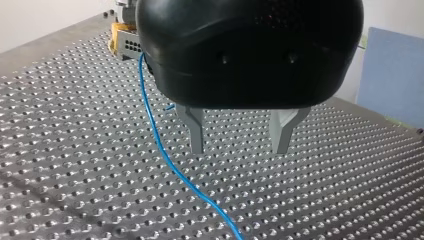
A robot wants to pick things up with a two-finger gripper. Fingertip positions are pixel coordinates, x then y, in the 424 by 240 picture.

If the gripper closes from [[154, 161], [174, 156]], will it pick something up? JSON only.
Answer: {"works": true}

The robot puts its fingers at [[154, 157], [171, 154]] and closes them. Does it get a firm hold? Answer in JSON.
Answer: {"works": true}

